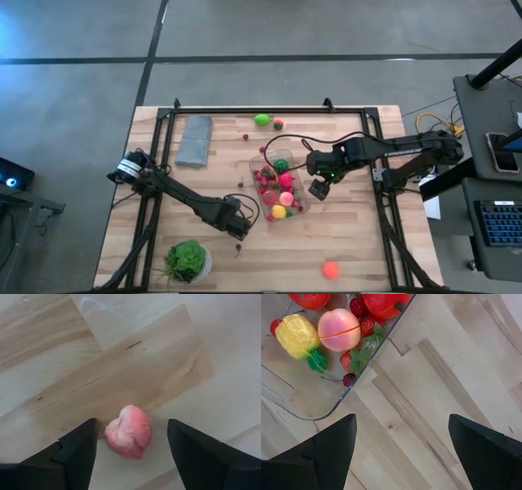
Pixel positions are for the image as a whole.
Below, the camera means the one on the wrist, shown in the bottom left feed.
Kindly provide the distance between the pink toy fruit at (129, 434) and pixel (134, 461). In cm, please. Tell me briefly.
distance from the pink toy fruit at (129, 434) to pixel (134, 461) is roughly 3.2 cm
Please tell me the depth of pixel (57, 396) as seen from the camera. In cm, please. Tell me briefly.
Pixel (57, 396) lies at roughly 10.2 cm from the camera.
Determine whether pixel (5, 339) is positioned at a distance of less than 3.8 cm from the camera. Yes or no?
No.
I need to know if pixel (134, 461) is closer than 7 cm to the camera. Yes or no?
No.
